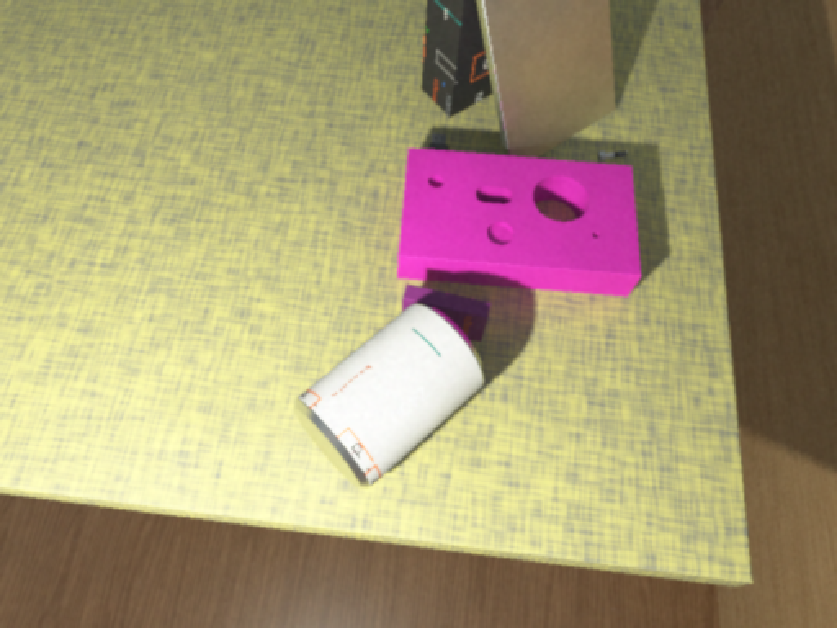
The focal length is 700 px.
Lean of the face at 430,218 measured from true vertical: 90°
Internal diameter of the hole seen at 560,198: 2 inches
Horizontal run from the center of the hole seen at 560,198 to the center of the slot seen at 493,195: 2 inches
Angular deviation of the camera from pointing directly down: 26°
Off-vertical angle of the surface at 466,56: 0°
